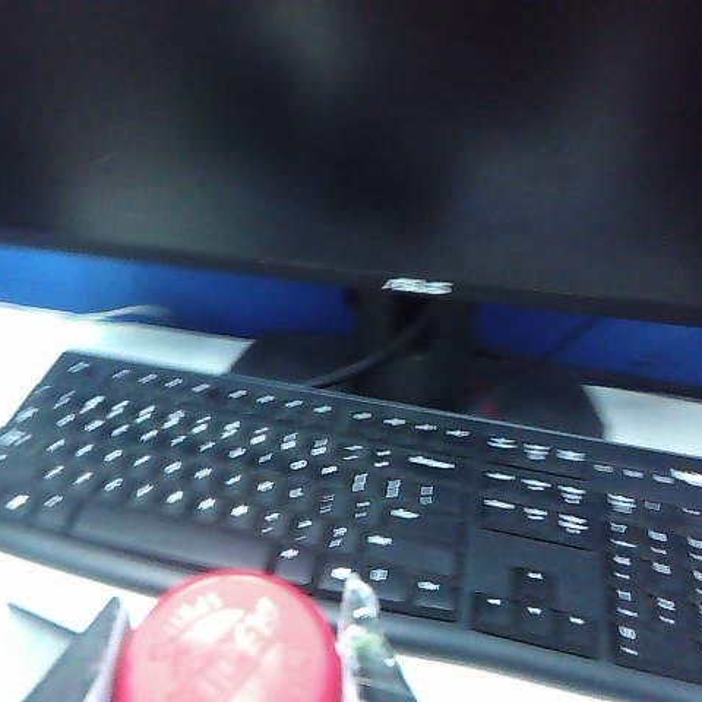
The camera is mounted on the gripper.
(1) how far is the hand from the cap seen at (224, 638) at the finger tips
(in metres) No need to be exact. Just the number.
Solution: 0.01
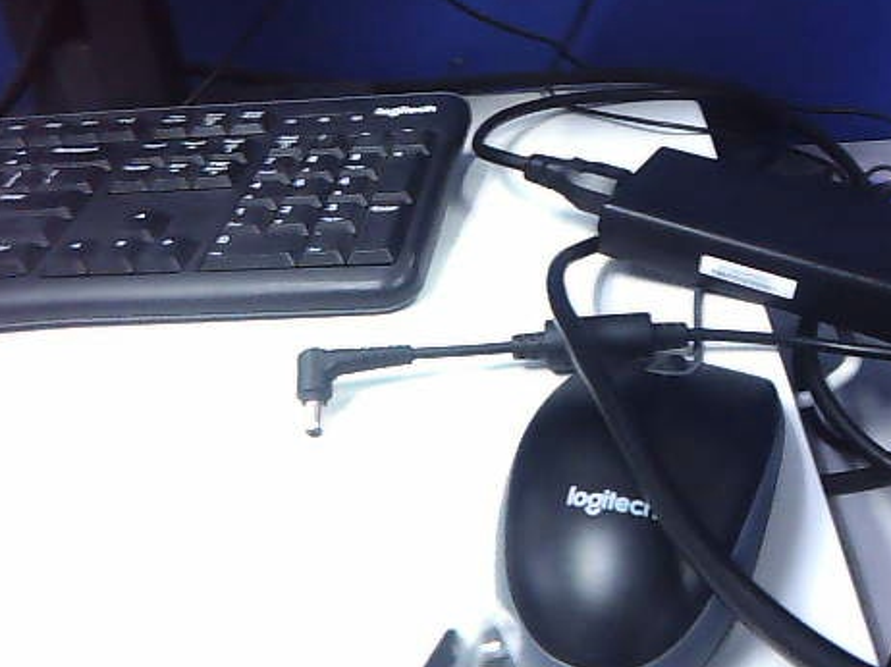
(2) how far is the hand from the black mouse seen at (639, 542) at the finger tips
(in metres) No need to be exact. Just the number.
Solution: 0.09
